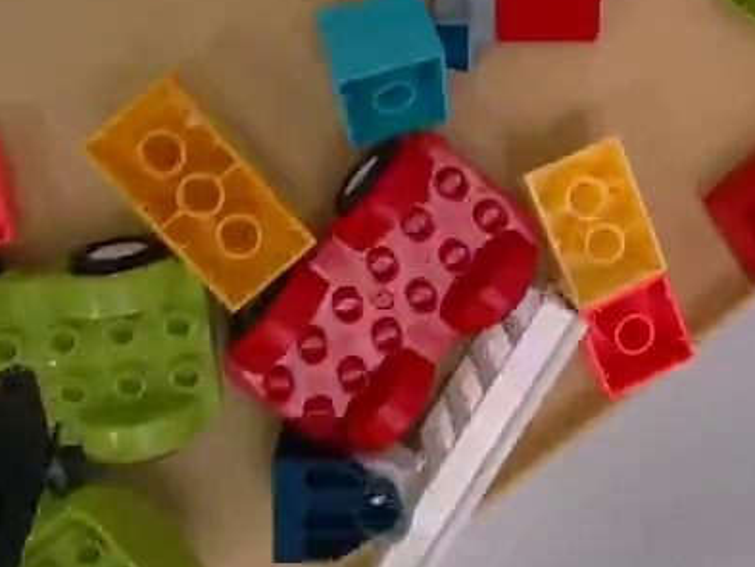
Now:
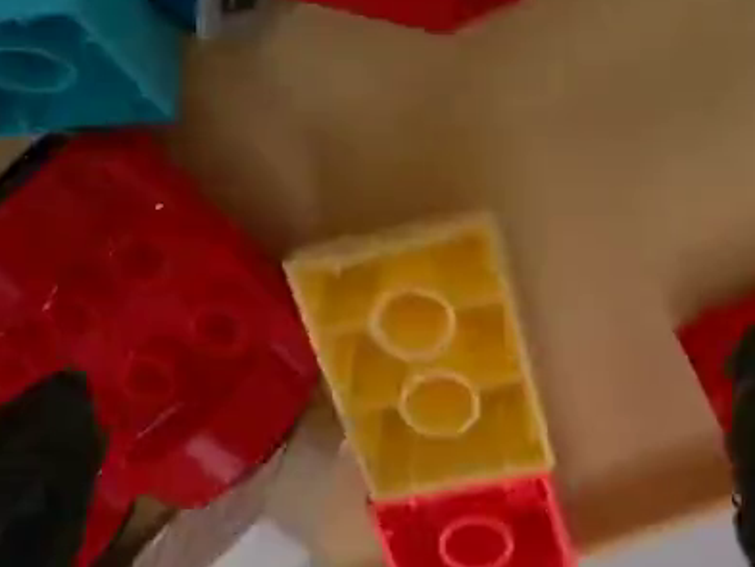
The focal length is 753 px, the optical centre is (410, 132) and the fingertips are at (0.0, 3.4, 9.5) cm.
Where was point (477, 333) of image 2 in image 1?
[617, 201]
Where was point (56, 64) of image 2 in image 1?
[409, 92]
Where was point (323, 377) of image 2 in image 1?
[548, 238]
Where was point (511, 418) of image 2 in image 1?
[640, 247]
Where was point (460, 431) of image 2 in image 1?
[616, 258]
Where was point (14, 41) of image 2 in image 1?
[402, 78]
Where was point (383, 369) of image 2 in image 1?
[574, 229]
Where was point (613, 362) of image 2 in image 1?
[672, 232]
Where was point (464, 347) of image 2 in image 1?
[612, 209]
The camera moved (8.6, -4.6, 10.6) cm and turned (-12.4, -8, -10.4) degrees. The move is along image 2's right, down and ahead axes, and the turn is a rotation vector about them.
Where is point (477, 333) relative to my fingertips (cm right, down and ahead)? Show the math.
Match in image 1: (617, 201)
Lens distortion: small
Corrected for the turn = (617, 201) rotated by (12.4, 8, 10.4) degrees = (733, 85)
Parallax in x = 733 - 477 = 256 px
Pixels from centre = 733 - 410 = 323 px
Depth = (focal length * move right - pixels from centre * move ahead) / parallax = (753 * 8.6 - 323 * 10.6) / 256 = (6475.8 - 3423.8) / 256 = 3052 / 256 = 11.9 cm
Right of the camera = (x - centre x) * depth / focal length = (477 - 410) * 11.9 / 753 = 1.1 cm
Down from the camera = (y - centre y) * depth / focal length = (333 - 132) * 11.9 / 753 = 3.2 cm
From the fingertips = (right, down, depth) - fingertips = (1.1, 3.2, 11.9) - (0.0, 3.4, 9.5) = (1.1, -0.2, 2.4) cm
Is that point where the fingertips would close? no
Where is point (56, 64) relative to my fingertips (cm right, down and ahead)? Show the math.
Match in image 1: (409, 92)
Lens distortion: small
Corrected for the turn = (409, 92) rotated by (12.4, 8, 10.4) degrees = (539, -66)
Parallax in x = 539 - 56 = 483 px
Pixels from centre = 539 - 410 = 129 px
Depth = (focal length * move right - pixels from centre * move ahead) / parallax = (753 * 8.6 - 129 * 10.6) / 483 = (6475.8 - 1367.4) / 483 = 5108.4 / 483 = 10.6 cm
Right of the camera = (x - centre x) * depth / focal length = (56 - 410) * 10.6 / 753 = -5.0 cm
Down from the camera = (y - centre y) * depth / focal length = (64 - 132) * 10.6 / 753 = -1.0 cm
From the fingertips = (right, down, depth) - fingertips = (-5.0, -1.0, 10.6) - (0.0, 3.4, 9.5) = (-5.0, -4.4, 1.1) cm
Is that point where the fingertips would close? no
